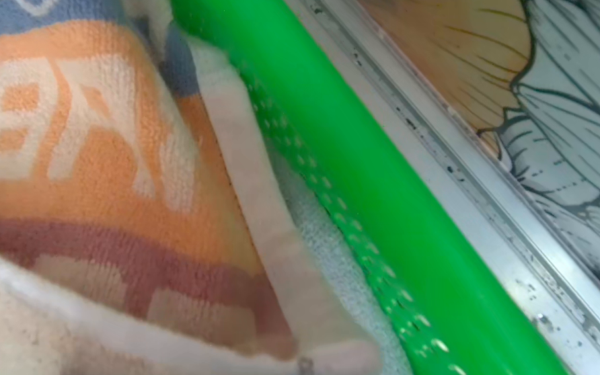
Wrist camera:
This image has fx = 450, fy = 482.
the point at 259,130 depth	145 millimetres
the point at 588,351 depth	254 millimetres
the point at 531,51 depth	176 millimetres
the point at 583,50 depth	155 millimetres
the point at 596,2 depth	138 millimetres
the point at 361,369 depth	100 millimetres
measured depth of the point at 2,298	95 millimetres
